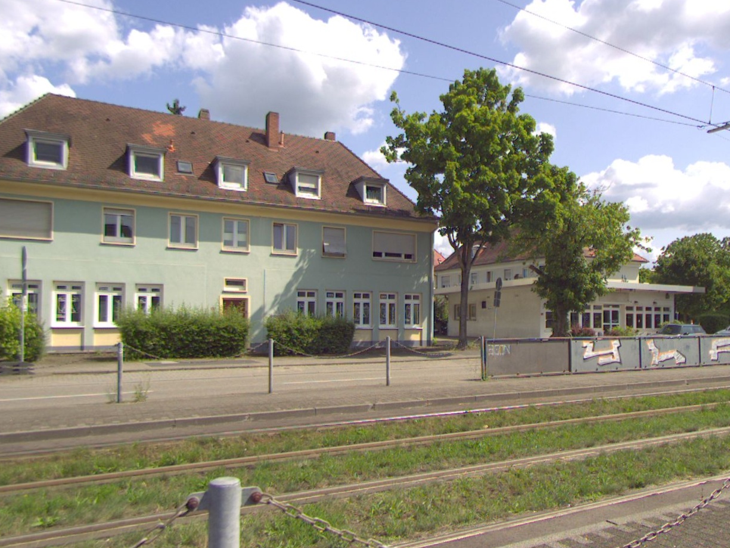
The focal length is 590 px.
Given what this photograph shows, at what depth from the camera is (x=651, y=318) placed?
41959 millimetres

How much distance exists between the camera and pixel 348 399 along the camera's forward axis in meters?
9.62

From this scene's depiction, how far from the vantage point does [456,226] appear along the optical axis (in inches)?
1021

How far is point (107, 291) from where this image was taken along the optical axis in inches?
963

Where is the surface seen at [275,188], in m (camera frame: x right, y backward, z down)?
(-4.12, -28.36, -3.82)

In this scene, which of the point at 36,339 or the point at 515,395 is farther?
the point at 36,339

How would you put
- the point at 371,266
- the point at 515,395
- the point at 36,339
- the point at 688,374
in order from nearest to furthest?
the point at 515,395, the point at 688,374, the point at 36,339, the point at 371,266

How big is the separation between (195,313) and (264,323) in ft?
9.58

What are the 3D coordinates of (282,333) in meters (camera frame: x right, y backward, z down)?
(-3.13, -23.02, 2.21)

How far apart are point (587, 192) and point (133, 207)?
73.6 ft

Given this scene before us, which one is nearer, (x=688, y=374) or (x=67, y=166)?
(x=688, y=374)

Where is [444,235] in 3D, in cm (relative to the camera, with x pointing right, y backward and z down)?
(370, -2680, -171)

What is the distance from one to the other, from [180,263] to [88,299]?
11.9 ft

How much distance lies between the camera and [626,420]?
813 cm

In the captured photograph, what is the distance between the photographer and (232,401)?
9.33 metres

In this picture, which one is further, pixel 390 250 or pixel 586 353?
pixel 390 250

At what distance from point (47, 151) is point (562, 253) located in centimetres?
2367

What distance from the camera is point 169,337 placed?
21566 mm

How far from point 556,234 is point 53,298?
22891 mm

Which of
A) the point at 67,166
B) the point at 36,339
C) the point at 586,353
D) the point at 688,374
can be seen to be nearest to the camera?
the point at 688,374

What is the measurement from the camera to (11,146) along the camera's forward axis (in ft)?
81.2

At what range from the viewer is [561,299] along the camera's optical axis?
29.8 meters

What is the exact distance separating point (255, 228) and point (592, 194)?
17.5 meters
